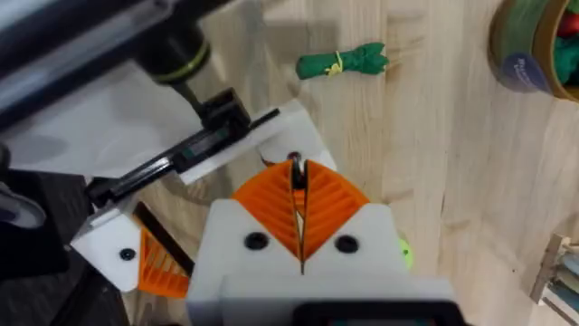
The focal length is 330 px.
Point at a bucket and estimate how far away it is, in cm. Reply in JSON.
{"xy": [543, 54], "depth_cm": 31.8}
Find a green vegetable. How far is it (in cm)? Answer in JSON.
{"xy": [344, 62], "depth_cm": 36.4}
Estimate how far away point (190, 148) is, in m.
0.190
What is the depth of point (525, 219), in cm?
49.6
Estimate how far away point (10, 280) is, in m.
1.247
